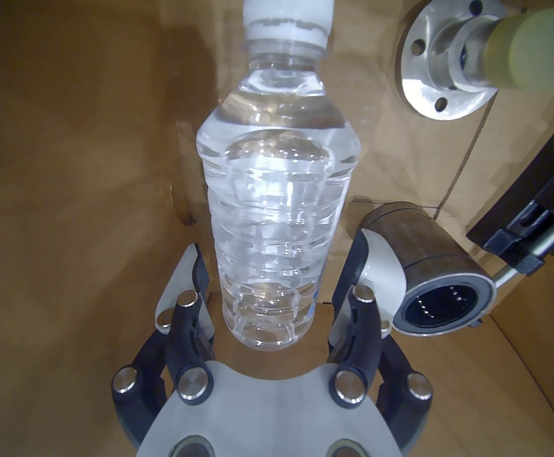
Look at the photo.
How far does the surface at x=404, y=97 lie from the point of view of this shot?
A: 48 millimetres B: 22 millimetres C: 103 millimetres
Answer: C
How far does the surface at x=454, y=133 lie from the point of view of this shot?
A: 238 millimetres B: 115 millimetres C: 55 millimetres
Answer: B
How far does the surface at x=457, y=106 lie from the point of view of this shot?
A: 47 millimetres B: 69 millimetres C: 101 millimetres
Answer: C
How far does the surface at x=448, y=41 lie from the point of view of this shot?
A: 168 millimetres B: 81 millimetres
Answer: B
How far does the surface at x=345, y=217 lie from the point of view of this shot?
A: 152 millimetres B: 278 millimetres
Answer: A
How far does the surface at x=493, y=335 lie from the point of view of this shot?
A: 172 millimetres B: 90 millimetres
Answer: A
For this image, determine the depth of the surface at x=485, y=92.
A: 192 millimetres B: 96 millimetres C: 48 millimetres
Answer: B
Using depth, how far is the surface at x=493, y=335 from the surface at x=457, y=106?
A: 98 millimetres B: 415 millimetres C: 202 millimetres D: 854 millimetres
Answer: C
